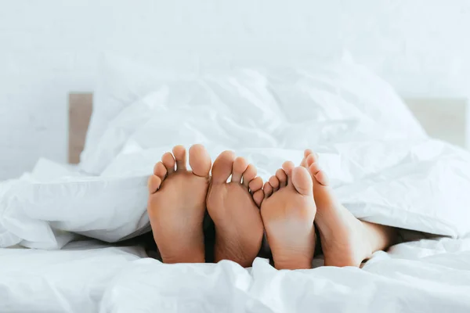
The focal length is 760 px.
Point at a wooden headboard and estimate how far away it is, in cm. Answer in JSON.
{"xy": [422, 109], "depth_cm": 304.7}
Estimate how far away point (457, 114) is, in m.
3.046
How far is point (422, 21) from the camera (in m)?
3.176
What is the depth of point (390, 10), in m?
3.160
